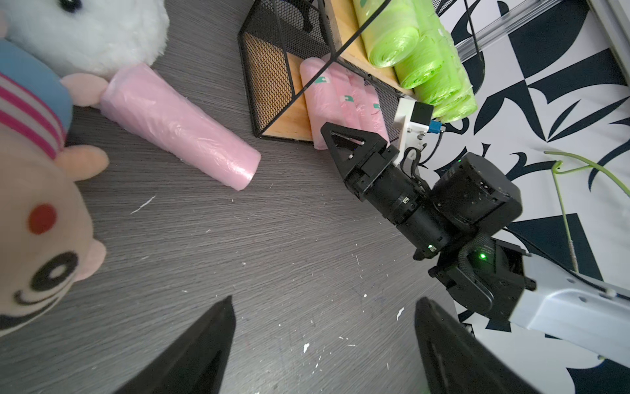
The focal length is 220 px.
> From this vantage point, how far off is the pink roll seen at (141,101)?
18.5 centimeters
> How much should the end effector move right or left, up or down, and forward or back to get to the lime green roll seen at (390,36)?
Right 6.6 centimeters, then up 11.5 centimeters, then forward 18.3 centimeters
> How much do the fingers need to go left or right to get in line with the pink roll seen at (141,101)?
Left 15.1 centimeters
